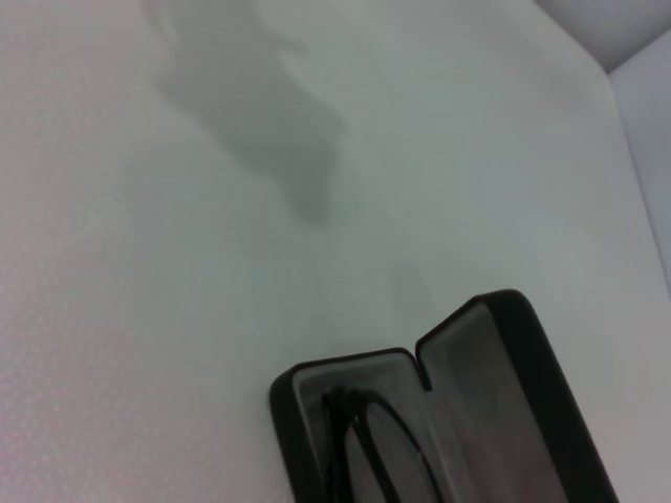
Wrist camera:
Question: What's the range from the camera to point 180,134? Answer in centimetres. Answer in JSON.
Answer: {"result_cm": 22.4}

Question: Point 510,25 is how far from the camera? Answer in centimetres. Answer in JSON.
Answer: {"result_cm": 49.0}

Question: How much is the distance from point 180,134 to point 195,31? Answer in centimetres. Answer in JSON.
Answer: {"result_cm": 5.4}

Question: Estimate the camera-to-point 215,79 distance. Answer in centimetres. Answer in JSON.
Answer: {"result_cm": 24.8}

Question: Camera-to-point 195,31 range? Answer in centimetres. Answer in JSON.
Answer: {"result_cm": 25.2}

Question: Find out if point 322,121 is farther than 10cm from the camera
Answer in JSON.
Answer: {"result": true}

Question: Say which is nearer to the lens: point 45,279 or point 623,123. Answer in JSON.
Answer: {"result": "point 45,279"}

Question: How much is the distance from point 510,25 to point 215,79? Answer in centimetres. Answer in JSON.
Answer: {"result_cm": 31.8}

